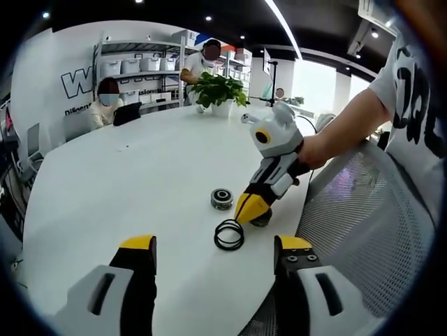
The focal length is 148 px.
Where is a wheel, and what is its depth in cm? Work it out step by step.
Location: (222, 197)
Endpoints: (210, 199), (232, 199)
Size in pixels = 232 - 210 = 22 px
Physical size: about 4.1 cm
Depth = focal length * physical size / size in pixels = 148 * 4.1 / 22 = 27.6 cm
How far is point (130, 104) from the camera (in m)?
0.79
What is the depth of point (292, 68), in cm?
393.0
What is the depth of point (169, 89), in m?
2.58
